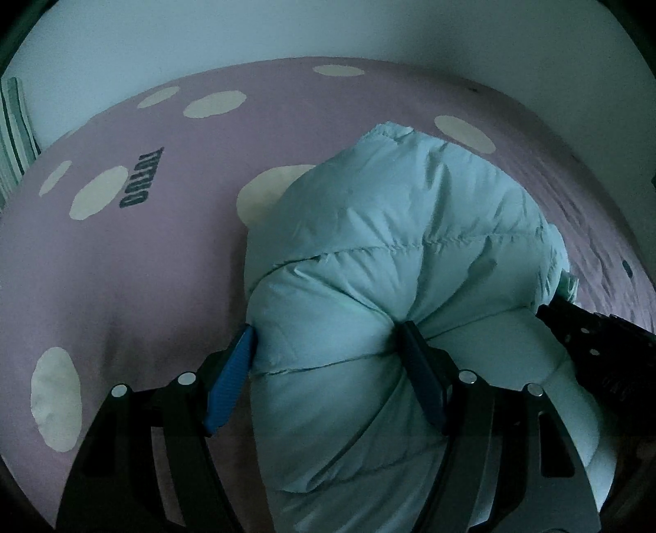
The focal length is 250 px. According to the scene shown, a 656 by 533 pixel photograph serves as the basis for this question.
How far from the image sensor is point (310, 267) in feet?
0.336

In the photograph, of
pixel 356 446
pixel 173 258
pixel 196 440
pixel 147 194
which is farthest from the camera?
pixel 147 194

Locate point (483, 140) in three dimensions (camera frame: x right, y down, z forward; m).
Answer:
(0.232, -0.187, 0.286)

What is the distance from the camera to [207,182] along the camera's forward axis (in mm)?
207

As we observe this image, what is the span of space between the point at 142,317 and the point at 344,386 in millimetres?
144

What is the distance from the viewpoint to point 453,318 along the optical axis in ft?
0.366

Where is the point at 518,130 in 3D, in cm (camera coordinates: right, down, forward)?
(41.0, -29.3, 36.2)

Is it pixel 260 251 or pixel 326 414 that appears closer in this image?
pixel 326 414

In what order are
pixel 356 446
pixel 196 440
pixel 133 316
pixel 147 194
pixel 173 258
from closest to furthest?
pixel 196 440, pixel 356 446, pixel 133 316, pixel 173 258, pixel 147 194

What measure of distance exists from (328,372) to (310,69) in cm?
53.5

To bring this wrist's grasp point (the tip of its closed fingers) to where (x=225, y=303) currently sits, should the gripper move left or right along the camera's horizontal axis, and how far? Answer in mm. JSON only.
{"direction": "left", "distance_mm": 65}

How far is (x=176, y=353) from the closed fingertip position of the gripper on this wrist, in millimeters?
96

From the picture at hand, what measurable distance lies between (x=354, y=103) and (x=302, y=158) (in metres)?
0.165

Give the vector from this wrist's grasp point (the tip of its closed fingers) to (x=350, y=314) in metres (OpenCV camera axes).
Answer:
(0.010, -0.016, -0.028)

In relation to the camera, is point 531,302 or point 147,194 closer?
point 531,302

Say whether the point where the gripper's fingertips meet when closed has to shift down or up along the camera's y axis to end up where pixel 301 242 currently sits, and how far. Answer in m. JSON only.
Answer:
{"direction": "up", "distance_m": 0.045}

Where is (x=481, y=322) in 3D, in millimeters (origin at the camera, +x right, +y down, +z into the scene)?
(79, 28, 109)

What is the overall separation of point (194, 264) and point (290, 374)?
0.117 m

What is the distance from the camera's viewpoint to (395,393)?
9.2 centimetres

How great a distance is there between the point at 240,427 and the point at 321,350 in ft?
0.247

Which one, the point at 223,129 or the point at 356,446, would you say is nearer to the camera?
the point at 356,446

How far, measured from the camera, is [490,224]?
10.8 cm

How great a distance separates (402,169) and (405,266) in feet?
0.148

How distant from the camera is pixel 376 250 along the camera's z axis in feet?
0.336

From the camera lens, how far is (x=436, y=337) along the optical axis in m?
0.113

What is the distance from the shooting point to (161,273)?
0.160 metres

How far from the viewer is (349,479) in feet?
0.222
